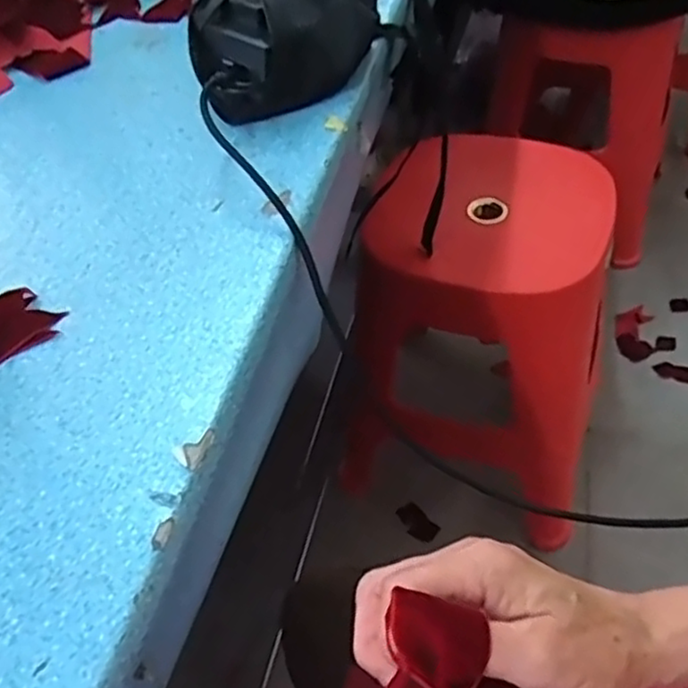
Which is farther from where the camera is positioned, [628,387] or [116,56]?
[628,387]

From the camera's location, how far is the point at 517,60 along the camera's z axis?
4.104ft

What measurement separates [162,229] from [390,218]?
42.0 centimetres

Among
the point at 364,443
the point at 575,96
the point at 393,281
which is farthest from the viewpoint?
the point at 575,96

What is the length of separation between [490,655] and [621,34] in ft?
3.791

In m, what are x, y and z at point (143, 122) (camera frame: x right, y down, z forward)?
(-0.157, -0.173, 0.557)

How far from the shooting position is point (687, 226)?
1.464 m

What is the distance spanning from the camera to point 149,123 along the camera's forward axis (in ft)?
1.823

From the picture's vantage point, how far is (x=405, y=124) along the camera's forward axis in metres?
1.470

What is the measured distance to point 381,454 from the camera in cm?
104.4

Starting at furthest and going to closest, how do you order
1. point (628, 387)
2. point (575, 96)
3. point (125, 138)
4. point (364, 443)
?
point (575, 96) > point (628, 387) > point (364, 443) > point (125, 138)

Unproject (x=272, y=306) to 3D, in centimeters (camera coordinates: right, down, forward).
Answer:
(-4.2, -2.2, 41.9)

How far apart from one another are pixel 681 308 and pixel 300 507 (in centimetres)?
81.4

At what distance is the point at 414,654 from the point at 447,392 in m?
1.090

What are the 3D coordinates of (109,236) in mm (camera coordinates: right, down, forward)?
(-154, -71, 469)

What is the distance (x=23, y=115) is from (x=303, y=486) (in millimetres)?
638

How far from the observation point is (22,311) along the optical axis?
422mm

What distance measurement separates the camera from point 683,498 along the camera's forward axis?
3.730 ft

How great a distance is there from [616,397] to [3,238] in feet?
3.409

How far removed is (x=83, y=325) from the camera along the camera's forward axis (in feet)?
1.363

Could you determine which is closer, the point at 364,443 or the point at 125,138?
the point at 125,138

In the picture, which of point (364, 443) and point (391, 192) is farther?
point (364, 443)

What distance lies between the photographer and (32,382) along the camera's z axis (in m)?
0.391
